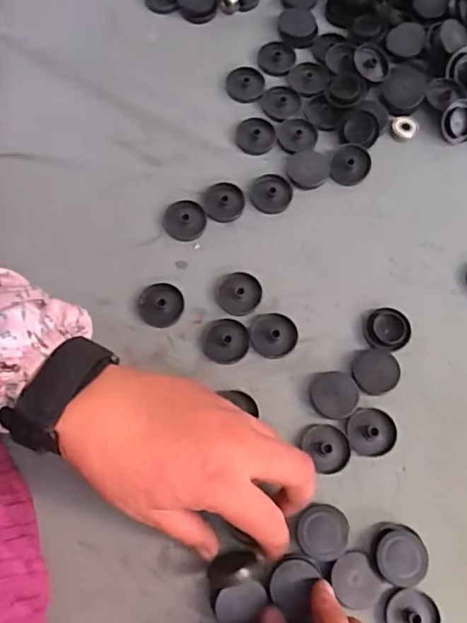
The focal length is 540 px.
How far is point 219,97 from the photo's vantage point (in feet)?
1.524

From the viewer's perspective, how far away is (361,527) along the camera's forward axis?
0.347m

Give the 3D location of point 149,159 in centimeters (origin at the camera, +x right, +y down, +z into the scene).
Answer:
(-6.8, -12.2, 44.2)

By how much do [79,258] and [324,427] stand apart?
0.219 meters

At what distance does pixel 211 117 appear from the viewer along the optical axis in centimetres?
45.6

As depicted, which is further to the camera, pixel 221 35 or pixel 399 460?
pixel 221 35

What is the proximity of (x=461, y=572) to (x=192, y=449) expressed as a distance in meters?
0.202

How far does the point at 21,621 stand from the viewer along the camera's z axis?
0.866ft

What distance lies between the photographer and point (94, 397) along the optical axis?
282 mm

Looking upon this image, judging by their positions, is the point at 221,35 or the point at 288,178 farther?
the point at 221,35

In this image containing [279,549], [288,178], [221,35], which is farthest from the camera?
[221,35]

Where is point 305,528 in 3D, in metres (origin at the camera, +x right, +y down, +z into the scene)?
(0.046, 0.139, 0.337)

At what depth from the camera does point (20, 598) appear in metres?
0.267

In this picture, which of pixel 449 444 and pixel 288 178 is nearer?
pixel 449 444

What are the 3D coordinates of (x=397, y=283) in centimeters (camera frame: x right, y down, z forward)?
(12.4, -2.1, 41.1)

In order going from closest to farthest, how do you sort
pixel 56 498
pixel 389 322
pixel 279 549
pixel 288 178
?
pixel 279 549
pixel 56 498
pixel 389 322
pixel 288 178

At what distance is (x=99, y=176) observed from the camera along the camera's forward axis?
1.431 feet

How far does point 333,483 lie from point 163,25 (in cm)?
41.5

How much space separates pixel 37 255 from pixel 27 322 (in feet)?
0.441

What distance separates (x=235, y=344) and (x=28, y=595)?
0.201m

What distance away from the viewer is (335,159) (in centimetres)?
44.0

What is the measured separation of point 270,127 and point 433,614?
0.374 metres

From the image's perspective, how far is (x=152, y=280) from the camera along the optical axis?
1.323 feet
